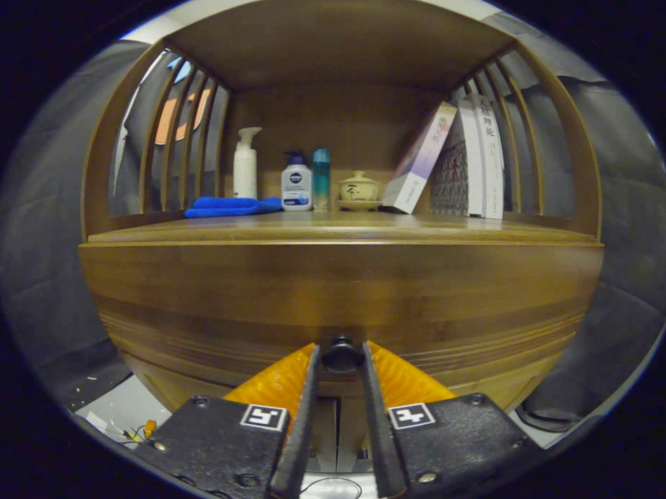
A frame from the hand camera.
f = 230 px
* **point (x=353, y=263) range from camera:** 0.130 meters
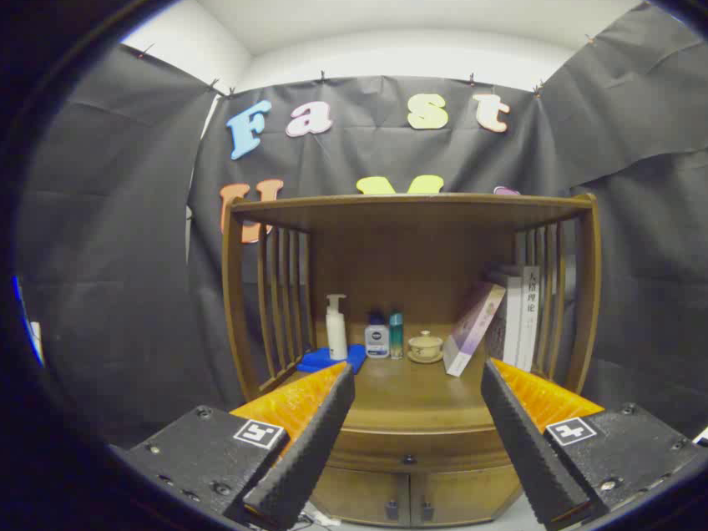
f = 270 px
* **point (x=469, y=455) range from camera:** 0.325 meters
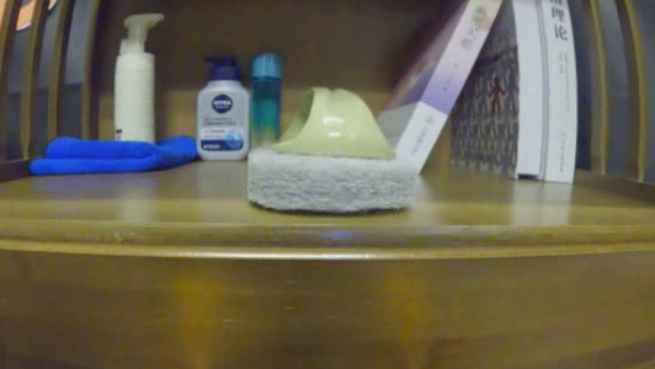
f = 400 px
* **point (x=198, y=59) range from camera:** 0.447 meters
